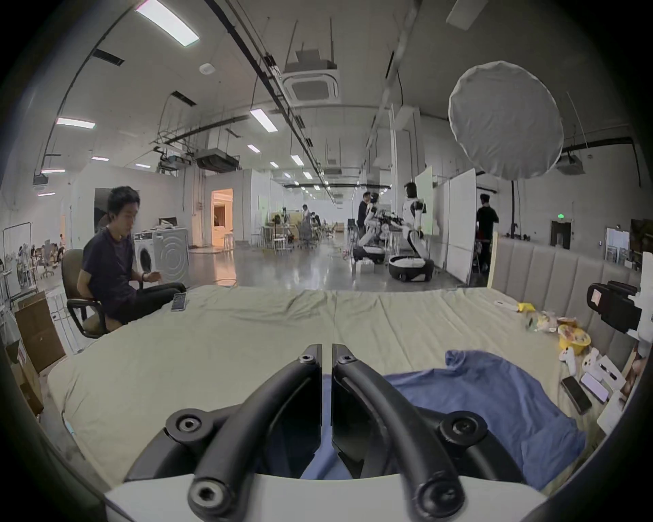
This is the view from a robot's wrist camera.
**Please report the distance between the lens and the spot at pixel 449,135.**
Close to 520 centimetres.

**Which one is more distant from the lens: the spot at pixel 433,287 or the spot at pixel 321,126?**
The spot at pixel 321,126 is farther.

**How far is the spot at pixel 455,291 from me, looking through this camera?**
That's 102 centimetres.

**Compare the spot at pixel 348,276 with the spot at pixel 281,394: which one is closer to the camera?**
The spot at pixel 281,394 is the nearer one.

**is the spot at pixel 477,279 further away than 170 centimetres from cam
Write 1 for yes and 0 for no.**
1

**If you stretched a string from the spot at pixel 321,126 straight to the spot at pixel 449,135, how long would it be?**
Around 481 centimetres.

